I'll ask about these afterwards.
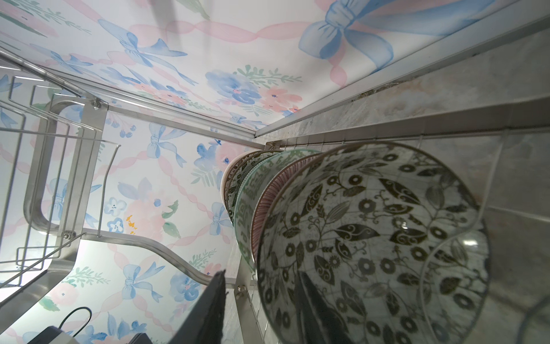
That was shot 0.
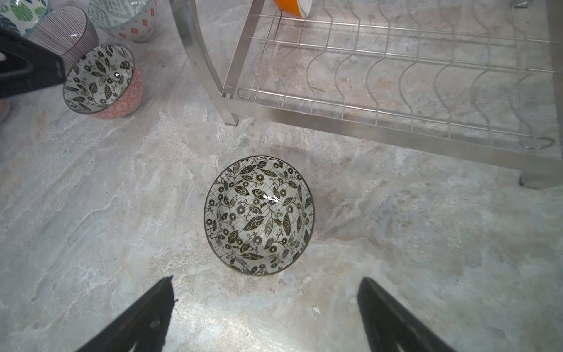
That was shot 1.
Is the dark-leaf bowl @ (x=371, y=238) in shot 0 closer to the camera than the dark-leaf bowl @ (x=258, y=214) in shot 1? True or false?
true
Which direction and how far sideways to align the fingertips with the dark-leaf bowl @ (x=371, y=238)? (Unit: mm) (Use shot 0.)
right by 81 millimeters
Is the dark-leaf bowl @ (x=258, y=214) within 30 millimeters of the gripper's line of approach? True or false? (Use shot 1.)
false
